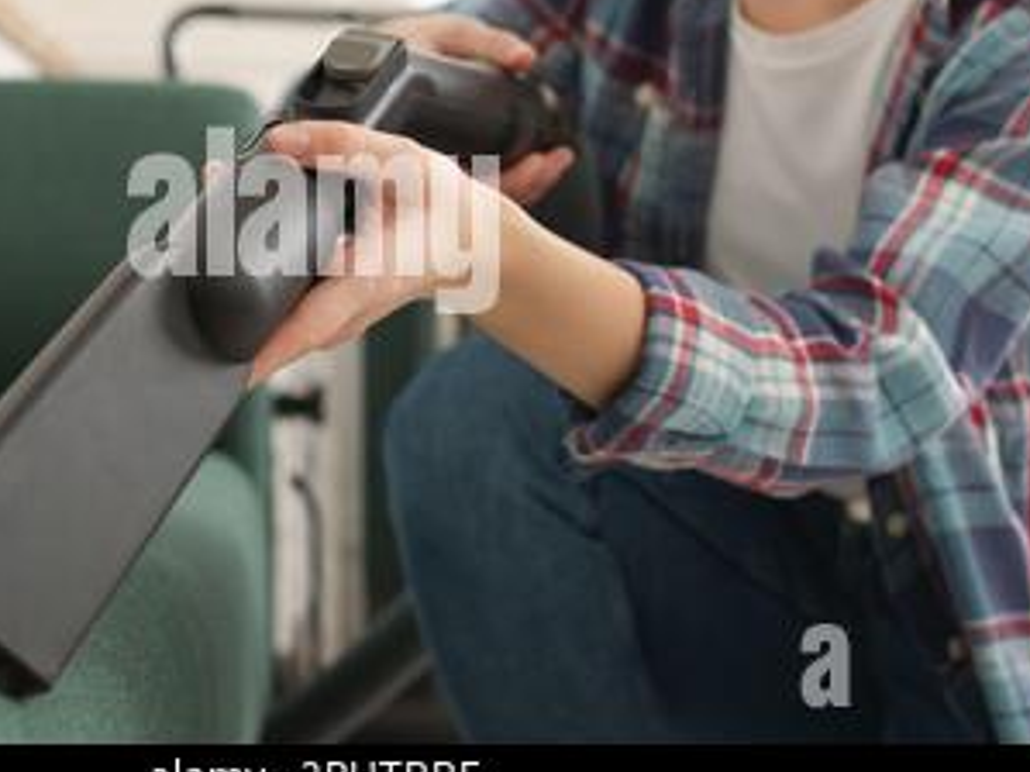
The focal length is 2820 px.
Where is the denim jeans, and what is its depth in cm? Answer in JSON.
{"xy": [635, 587], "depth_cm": 187.7}
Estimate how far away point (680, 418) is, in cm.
154.3
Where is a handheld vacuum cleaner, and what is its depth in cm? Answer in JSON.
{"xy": [156, 384], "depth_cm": 124.5}
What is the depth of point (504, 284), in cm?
149.6
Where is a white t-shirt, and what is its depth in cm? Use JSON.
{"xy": [804, 132], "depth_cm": 185.4}
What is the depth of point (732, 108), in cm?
188.4
